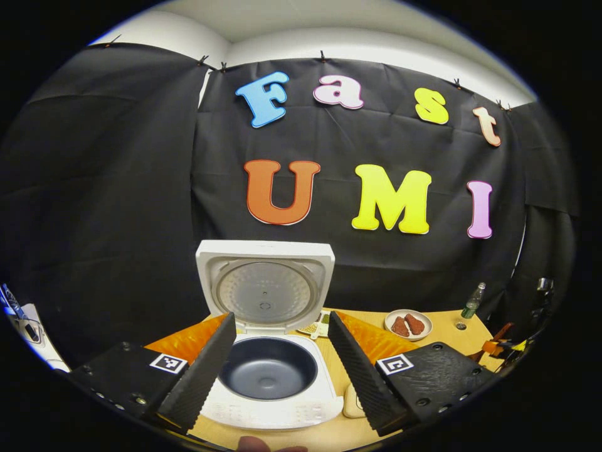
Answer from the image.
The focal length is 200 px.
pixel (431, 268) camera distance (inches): 28
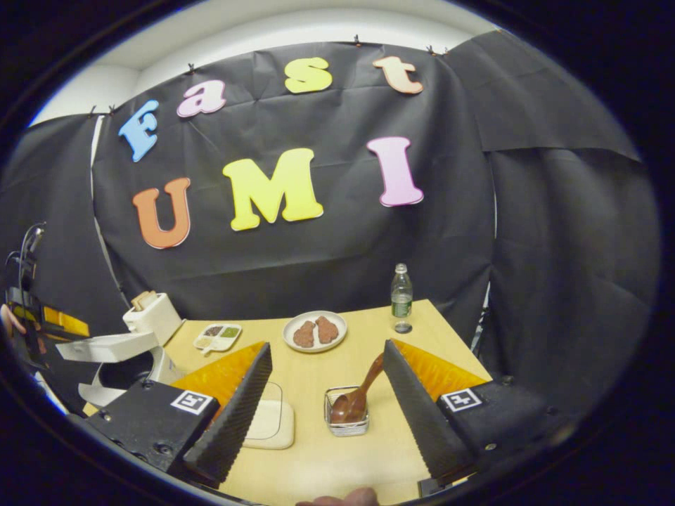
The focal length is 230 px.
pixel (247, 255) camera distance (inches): 32
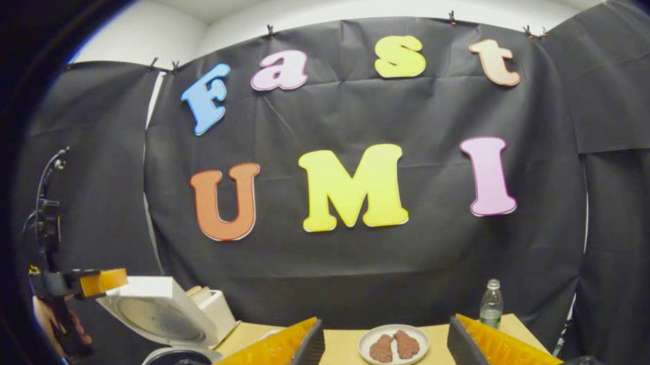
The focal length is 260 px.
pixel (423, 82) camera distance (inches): 33
